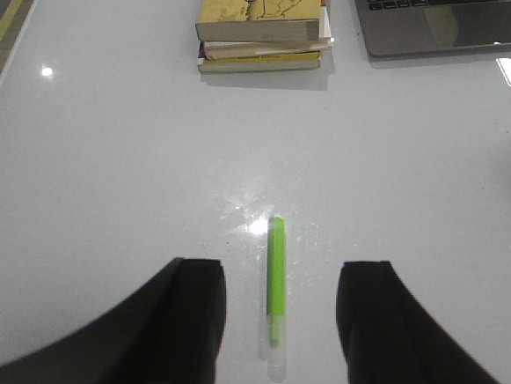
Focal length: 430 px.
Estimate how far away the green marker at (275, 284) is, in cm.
37.0
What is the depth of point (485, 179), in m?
0.438
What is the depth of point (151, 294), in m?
0.094
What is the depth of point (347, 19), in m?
0.599
